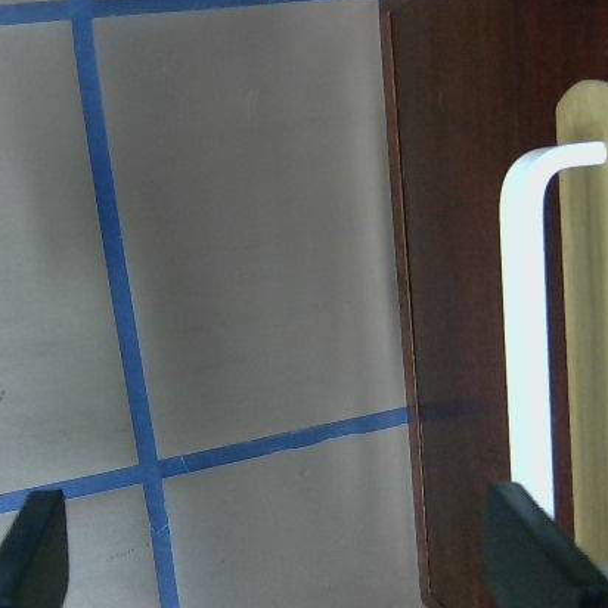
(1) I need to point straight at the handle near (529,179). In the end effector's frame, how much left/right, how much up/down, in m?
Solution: 0.084m to the right; 0.075m up.
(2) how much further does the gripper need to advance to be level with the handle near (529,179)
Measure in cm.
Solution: Around 6.1cm.
